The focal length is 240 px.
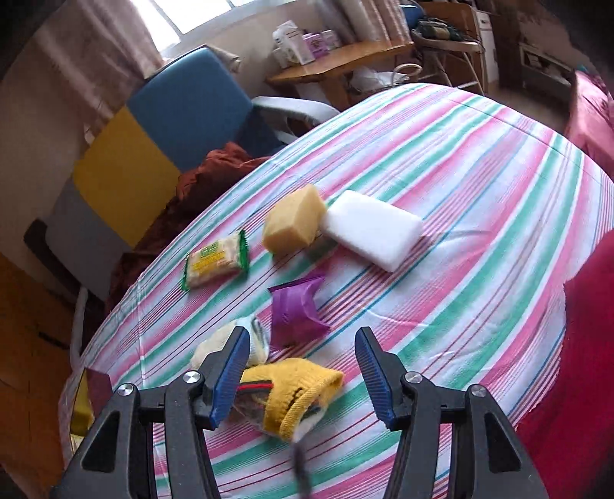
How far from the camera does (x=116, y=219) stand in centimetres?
72.3

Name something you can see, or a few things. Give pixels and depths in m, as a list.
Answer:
- white block [372, 230]: 0.207 m
- yellow knitted sock [296, 392]: 0.146 m
- purple packet [296, 311]: 0.186 m
- yellow sponge [294, 227]: 0.215 m
- snack packet [215, 263]: 0.283 m
- striped bedsheet [480, 215]: 0.181 m

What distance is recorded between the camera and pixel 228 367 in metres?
0.086

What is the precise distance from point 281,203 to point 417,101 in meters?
0.351

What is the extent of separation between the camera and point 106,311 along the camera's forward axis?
0.583 metres

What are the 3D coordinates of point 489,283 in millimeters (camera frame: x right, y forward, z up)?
(157, 151, -12)

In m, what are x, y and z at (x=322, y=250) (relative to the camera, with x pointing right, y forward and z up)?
(0.022, 0.246, 0.019)

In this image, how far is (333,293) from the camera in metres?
0.215

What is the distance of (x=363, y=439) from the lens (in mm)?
138

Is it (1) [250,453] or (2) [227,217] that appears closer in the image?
(1) [250,453]

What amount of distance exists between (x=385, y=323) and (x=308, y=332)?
0.209 feet

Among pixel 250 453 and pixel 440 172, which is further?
pixel 440 172

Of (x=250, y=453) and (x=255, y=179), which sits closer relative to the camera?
(x=250, y=453)

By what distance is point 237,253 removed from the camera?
0.279 meters

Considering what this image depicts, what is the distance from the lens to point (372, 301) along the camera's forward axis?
0.195 meters

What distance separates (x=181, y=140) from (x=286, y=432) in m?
0.907

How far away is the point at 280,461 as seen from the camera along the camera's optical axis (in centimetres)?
14.9

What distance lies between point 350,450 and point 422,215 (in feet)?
0.727
